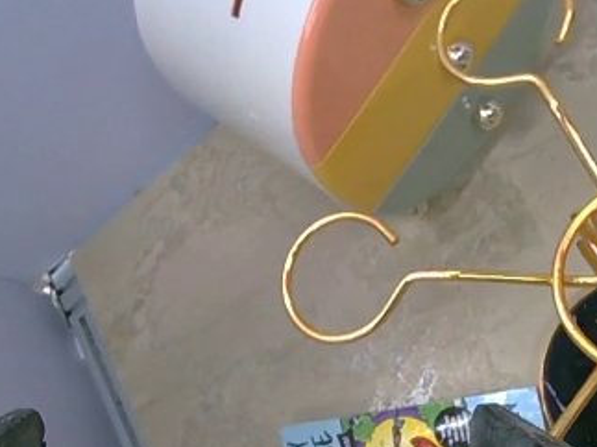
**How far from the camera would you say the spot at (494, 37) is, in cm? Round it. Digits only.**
50

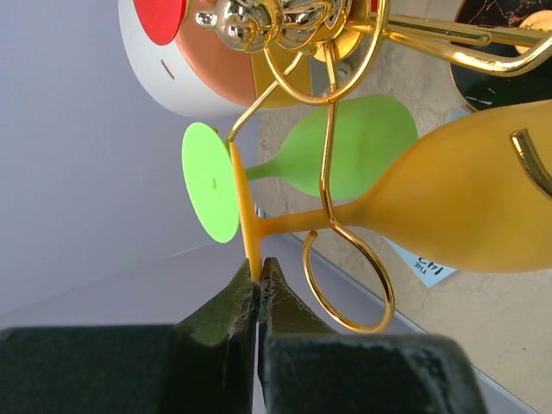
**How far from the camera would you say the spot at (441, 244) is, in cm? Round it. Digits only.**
13

